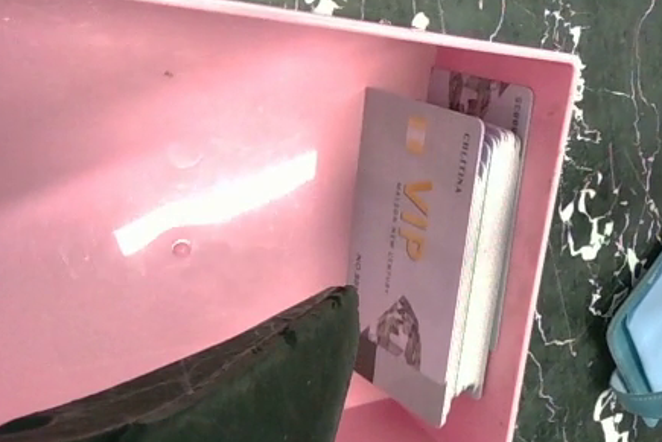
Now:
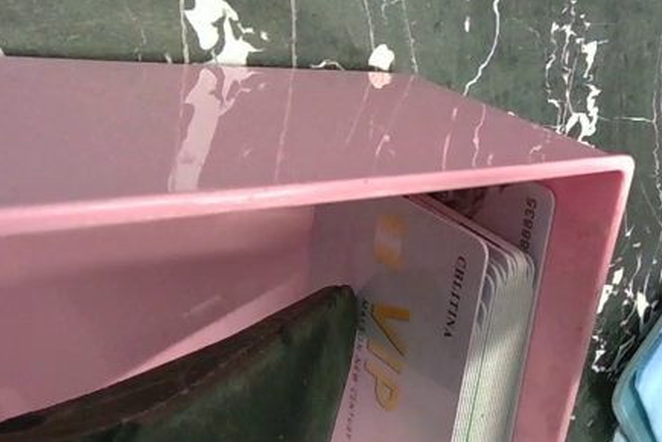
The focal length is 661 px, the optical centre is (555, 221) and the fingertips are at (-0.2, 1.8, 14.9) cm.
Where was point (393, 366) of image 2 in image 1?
[420, 226]
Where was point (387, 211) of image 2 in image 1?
[414, 112]
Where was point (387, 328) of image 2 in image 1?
[415, 199]
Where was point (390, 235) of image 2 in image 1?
[417, 129]
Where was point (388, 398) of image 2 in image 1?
[416, 251]
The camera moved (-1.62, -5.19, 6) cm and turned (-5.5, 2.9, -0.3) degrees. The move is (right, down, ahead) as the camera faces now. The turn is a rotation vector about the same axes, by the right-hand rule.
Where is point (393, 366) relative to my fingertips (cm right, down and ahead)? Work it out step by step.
Same point in image 1: (420, 226)
Lens distortion: small
With the camera's turn undone = (420, 226) rotated by (5.5, -2.9, 0.3) degrees = (384, 161)
Shift in y = 161 - 366 = -205 px
Pixels from centre = 161 - 221 = -60 px
Depth = (focal length * move down - pixels from centre * move ahead) / shift = (661 * (-5.19) - (-60) * 6) / (-205) = (-3430.59 - (-360)) / (-205) = -3070.59 / (-205) = 15.0 cm
Right of the camera = (x - centre x) * depth / focal length = (393 - 555) * 15.0 / 661 = -3.7 cm
Down from the camera = (y - centre y) * depth / focal length = (366 - 221) * 15.0 / 661 = 3.3 cm
Offset = (right, down, depth) - fingertips = (-3.7, 3.3, 15.0) - (-0.2, 1.8, 14.9) = (-3.5, 1.5, 0.1) cm
Between the fingers? maybe
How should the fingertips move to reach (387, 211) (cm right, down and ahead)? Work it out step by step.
Same point in image 1: (414, 112)
Lens distortion: small
With the camera's turn undone = (414, 112) rotated by (5.5, -2.9, 0.3) degrees = (376, 43)
Shift in y = 43 - 211 = -168 px
Pixels from centre = 43 - 221 = -178 px
Depth = (focal length * move down - pixels from centre * move ahead) / shift = (661 * (-5.19) - (-178) * 6) / (-168) = (-3430.59 - (-1068)) / (-168) = -2362.59 / (-168) = 14.1 cm
Right of the camera = (x - centre x) * depth / focal length = (387 - 555) * 14.1 / 661 = -3.6 cm
Down from the camera = (y - centre y) * depth / focal length = (211 - 221) * 14.1 / 661 = -0.2 cm
Offset = (right, down, depth) - fingertips = (-3.6, -0.2, 14.1) - (-0.2, 1.8, 14.9) = (-3.4, -2.0, -0.8) cm
Between the fingers? no
